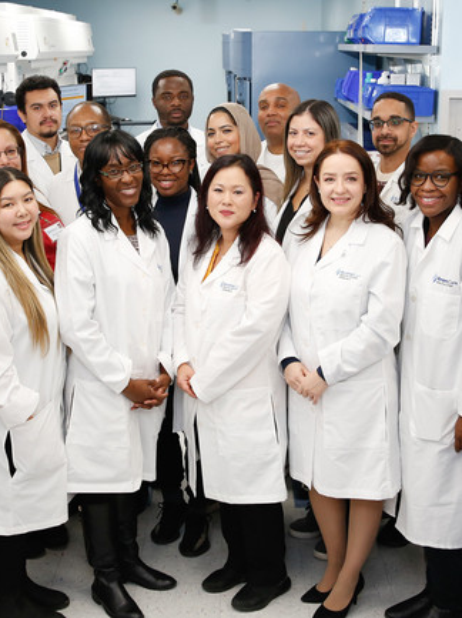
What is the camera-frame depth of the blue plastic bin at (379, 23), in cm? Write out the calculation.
Edge pixels: (348, 24), (422, 26)
Real span across the line of sight ≈ 35.2 cm
Span in the image = sqrt((422 - 348)^2 + (26 - 24)^2) = 74 px
Focal length ≈ 840 px
Distance from the camera = focal length * real span / span in the image = 840 * 35.2 / 74 = 399.6 cm
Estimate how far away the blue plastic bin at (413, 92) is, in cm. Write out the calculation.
Edge pixels: (364, 97), (435, 102)
Real span across the line of sight ≈ 31.2 cm
Span in the image = sqrt((435 - 364)^2 + (102 - 97)^2) = 71 px
Distance from the camera = focal length * real span / span in the image = 840 * 31.2 / 71 = 369.1 cm
